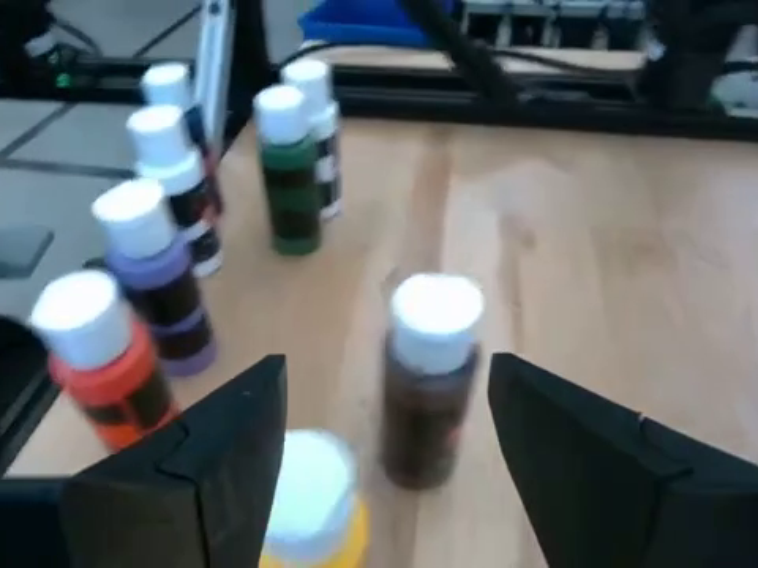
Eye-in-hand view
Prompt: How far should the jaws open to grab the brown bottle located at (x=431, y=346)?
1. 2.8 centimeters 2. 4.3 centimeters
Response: 1

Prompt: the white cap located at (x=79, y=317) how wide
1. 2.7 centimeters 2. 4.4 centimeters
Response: 1

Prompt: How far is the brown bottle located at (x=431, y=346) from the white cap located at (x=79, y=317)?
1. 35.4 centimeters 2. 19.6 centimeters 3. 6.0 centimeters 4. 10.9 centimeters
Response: 4

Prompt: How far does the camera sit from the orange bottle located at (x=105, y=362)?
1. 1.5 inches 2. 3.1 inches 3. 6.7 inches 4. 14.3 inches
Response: 3

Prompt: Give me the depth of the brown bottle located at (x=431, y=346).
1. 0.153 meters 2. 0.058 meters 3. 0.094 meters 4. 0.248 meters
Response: 1

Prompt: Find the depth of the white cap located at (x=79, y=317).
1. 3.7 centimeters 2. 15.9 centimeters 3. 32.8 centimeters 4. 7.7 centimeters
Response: 2

